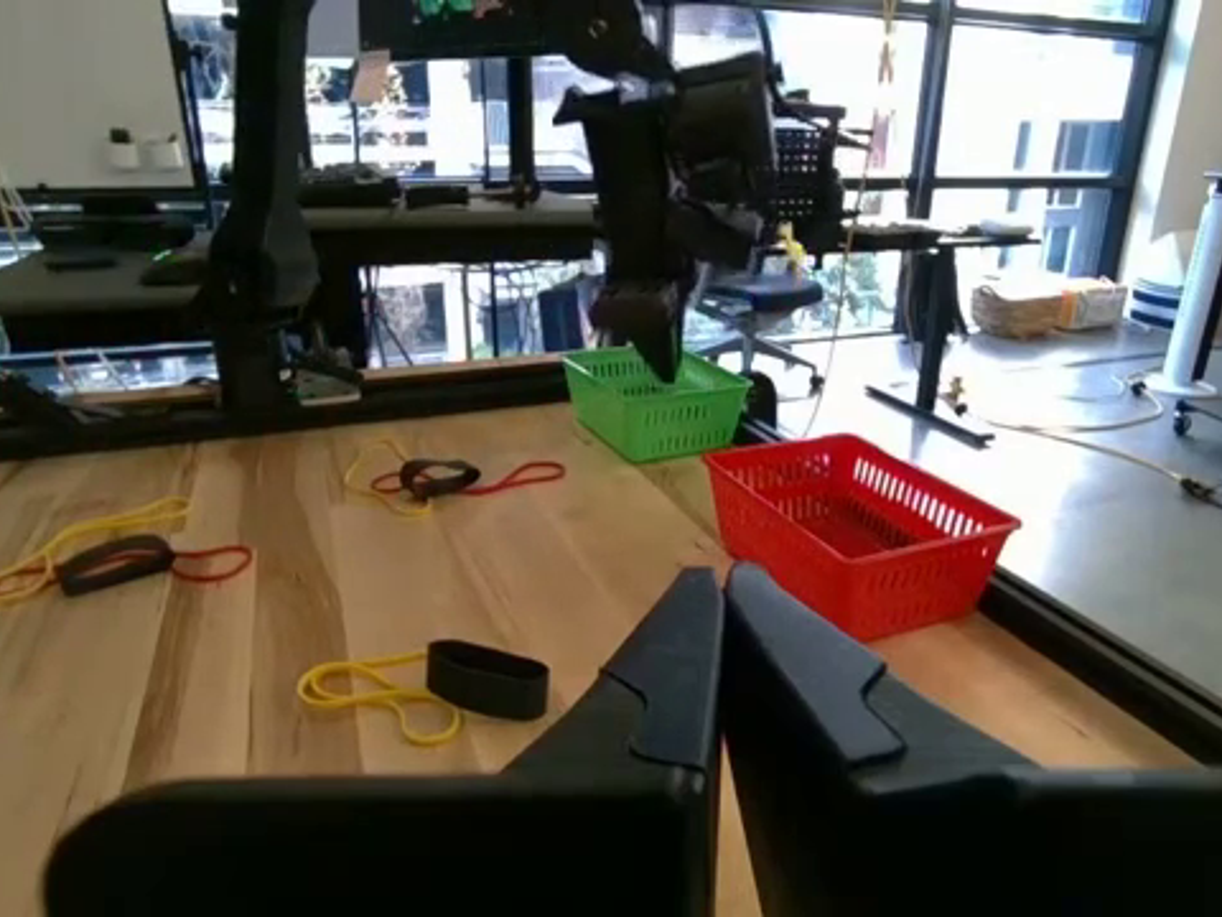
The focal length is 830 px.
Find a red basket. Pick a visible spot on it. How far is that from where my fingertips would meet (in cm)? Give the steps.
Where the fingertips would meet: at (729, 600), depth: about 10.9 cm
Red basket: at (874, 576), depth: about 38.5 cm
Ahead = object depth - fingertip depth = 38.5 - 10.9 = 27.6 cm
Right of the fingertips: about 9.4 cm
Down from the fingertips: about 3.6 cm
Total distance = sqrt(ahead^2 + right^2 + down^2) = sqrt(27.6^2 + 9.4^2 + 3.6^2) = 29.4 cm
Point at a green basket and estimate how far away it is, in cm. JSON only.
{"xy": [653, 419], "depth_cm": 62.4}
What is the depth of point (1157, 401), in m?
3.626
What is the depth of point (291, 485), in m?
0.594
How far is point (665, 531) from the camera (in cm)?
53.1
